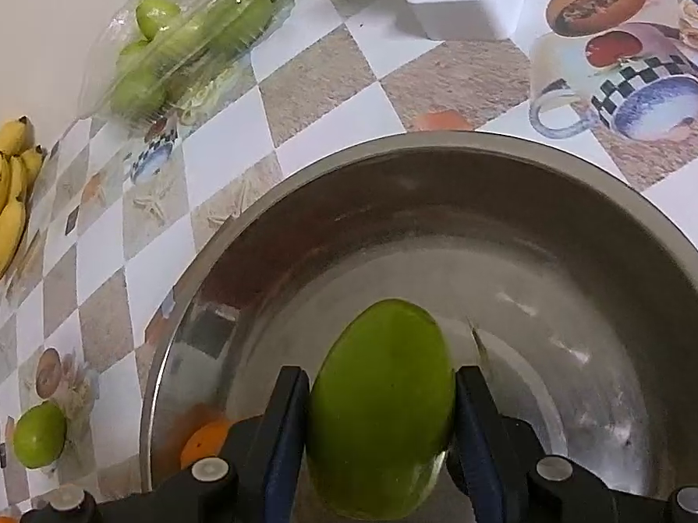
What gripper opening do I need for the green fruit at pixel column 384, row 391?
3.3cm
